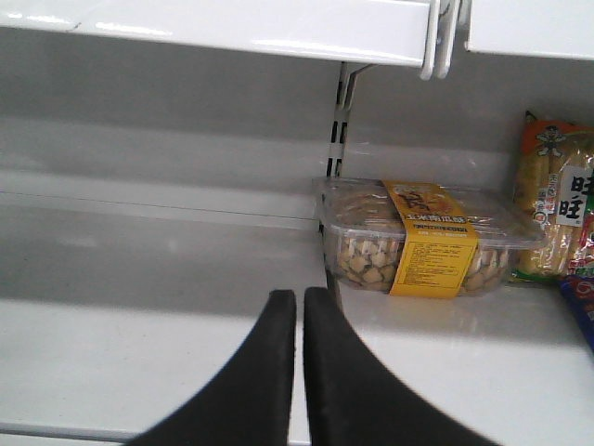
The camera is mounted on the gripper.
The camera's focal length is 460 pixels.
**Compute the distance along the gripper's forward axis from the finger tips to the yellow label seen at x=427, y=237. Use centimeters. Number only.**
31.9

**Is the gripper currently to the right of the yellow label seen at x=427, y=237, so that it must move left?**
No

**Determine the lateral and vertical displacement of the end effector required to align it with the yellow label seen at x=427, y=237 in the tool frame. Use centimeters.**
right by 13.5, then down by 12.3

